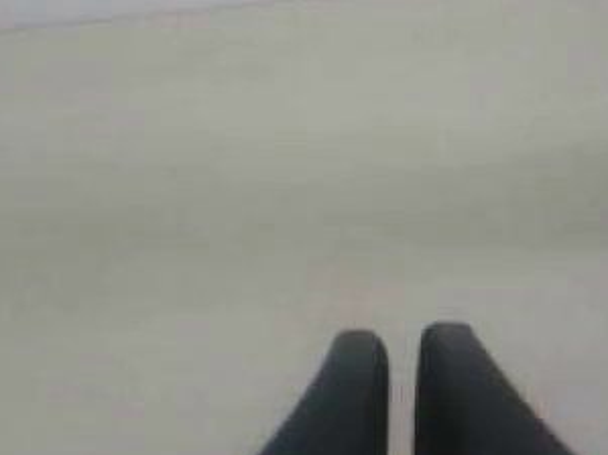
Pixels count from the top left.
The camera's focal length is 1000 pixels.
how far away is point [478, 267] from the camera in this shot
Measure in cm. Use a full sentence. The camera sees point [478, 267] at a depth of 41 cm.
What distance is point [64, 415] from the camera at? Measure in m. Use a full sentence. From where the picture was taken, point [64, 415] is about 0.37 m away.
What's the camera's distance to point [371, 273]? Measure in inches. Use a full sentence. From the lens, point [371, 273] is about 16 in away.
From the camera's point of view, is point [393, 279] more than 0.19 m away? yep
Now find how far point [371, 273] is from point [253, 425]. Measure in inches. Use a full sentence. From point [253, 425] to point [371, 273] it is 4 in.
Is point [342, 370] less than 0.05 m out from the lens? nope
